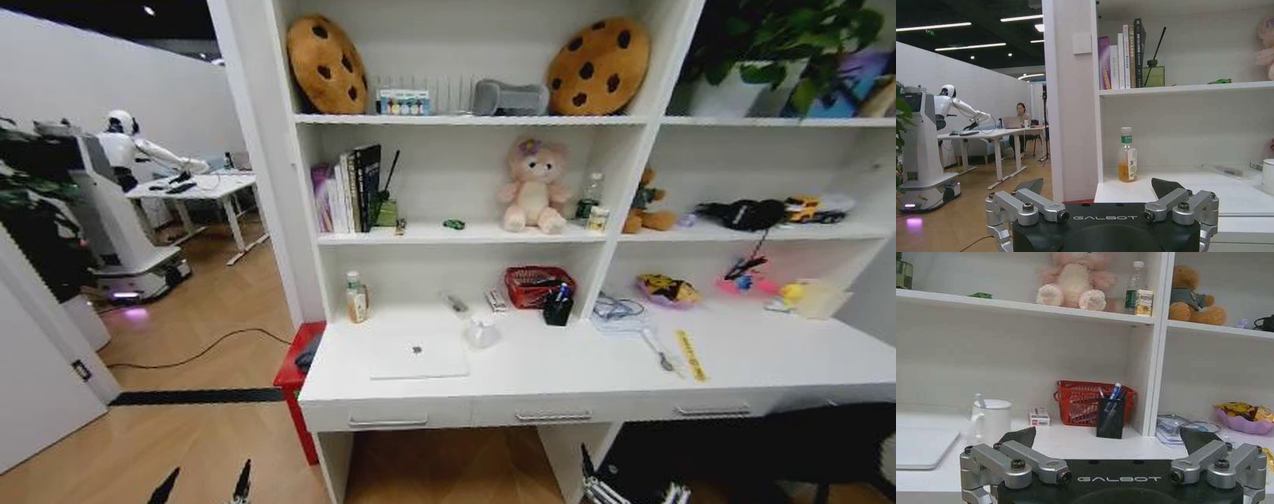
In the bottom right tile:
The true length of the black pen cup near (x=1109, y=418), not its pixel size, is 10.6 cm.
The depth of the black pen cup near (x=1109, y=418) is 84.4 cm.
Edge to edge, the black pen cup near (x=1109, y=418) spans 6.9 cm.
